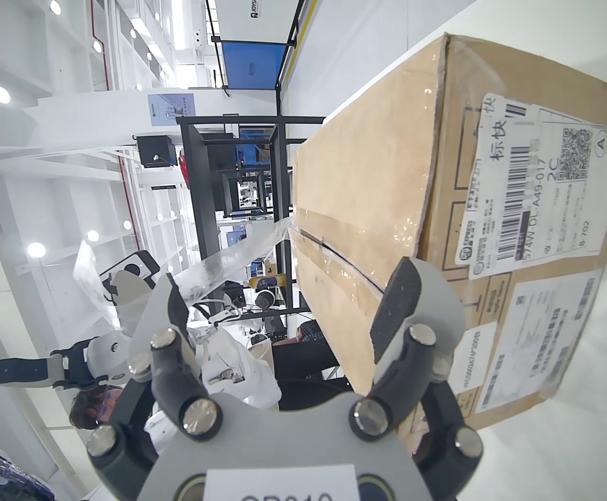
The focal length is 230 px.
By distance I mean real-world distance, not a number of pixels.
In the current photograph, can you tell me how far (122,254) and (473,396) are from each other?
5.595 metres

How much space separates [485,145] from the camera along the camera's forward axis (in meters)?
0.097

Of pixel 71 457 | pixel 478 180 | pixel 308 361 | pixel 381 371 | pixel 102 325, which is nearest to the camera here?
pixel 381 371

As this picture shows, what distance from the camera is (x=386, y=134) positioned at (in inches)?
4.92

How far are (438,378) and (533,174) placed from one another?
0.113 m

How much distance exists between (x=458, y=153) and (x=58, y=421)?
171.81 inches

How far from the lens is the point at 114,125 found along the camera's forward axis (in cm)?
315.9

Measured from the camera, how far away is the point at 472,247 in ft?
0.367

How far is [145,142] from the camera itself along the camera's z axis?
10.893 feet

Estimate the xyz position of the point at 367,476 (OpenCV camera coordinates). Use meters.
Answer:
(0.015, 0.048, 0.048)

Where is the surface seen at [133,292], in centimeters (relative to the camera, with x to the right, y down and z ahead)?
(-13.6, 3.2, 19.0)

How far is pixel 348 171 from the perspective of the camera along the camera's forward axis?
173 mm

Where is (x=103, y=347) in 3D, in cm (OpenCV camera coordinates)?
(-18.8, 9.0, 21.8)

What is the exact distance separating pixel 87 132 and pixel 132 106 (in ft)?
2.428

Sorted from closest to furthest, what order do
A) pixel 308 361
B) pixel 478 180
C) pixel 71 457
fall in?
1. pixel 478 180
2. pixel 308 361
3. pixel 71 457

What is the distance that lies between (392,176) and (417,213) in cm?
2.7

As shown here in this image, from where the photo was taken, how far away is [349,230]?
0.177 m

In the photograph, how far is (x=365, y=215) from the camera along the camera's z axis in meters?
0.152

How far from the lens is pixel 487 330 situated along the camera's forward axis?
0.132 metres

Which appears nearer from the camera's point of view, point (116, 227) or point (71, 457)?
point (71, 457)

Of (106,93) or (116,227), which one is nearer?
(106,93)

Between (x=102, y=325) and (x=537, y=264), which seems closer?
(x=537, y=264)

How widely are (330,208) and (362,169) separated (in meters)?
0.061
